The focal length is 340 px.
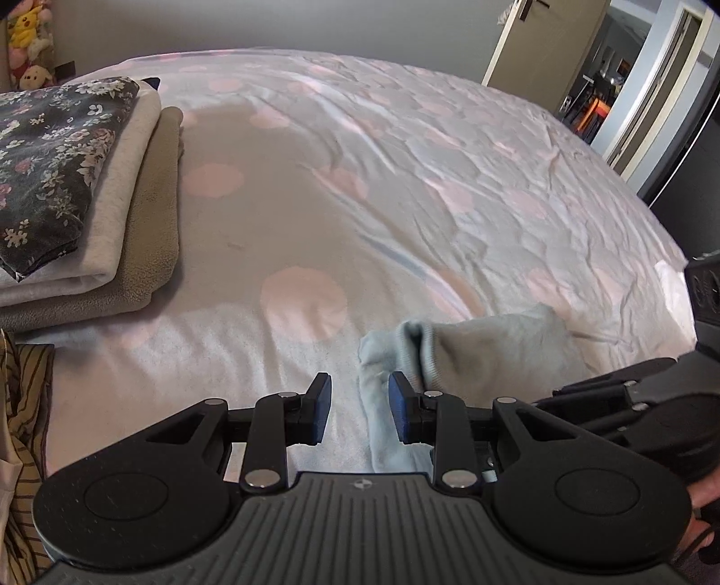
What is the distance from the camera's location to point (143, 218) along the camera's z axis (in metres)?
0.229

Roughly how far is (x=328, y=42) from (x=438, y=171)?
1433 millimetres

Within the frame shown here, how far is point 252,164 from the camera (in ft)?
1.210

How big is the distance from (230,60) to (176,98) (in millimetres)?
279

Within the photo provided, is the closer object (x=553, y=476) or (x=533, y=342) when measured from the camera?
(x=553, y=476)

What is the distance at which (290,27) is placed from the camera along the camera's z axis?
1212 millimetres

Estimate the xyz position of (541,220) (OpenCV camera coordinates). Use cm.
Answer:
(27.9, -12.6, 46.1)

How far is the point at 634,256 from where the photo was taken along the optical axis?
0.502m

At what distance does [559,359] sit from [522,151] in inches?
21.87

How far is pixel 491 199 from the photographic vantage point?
0.454 metres

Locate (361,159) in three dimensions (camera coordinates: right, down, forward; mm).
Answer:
(-1, -191, 427)

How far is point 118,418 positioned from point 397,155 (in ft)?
1.532

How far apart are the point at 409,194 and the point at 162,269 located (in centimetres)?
29.9

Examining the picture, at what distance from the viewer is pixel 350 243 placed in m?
0.327

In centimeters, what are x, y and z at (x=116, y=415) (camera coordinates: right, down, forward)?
(-17.7, 8.2, 18.5)

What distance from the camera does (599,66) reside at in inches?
122.68

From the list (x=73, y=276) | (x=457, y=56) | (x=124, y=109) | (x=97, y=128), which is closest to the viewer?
(x=73, y=276)

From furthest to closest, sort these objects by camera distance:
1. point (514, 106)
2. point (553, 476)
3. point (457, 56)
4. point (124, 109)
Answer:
point (457, 56) → point (514, 106) → point (124, 109) → point (553, 476)

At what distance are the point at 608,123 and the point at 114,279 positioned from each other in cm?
381.2

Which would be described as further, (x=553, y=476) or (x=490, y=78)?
(x=490, y=78)

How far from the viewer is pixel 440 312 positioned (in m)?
0.306

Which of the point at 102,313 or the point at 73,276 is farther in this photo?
the point at 102,313

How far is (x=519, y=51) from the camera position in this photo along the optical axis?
1388mm
